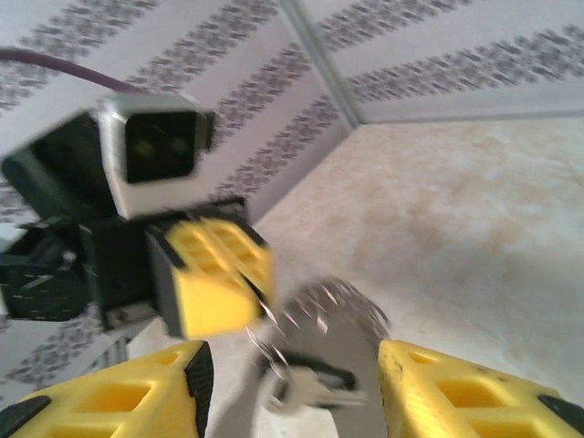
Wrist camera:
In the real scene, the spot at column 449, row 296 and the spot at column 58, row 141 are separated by 373 millimeters, point to point.
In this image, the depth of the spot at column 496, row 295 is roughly 348 millimeters.
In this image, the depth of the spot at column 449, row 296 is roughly 379 millimeters.
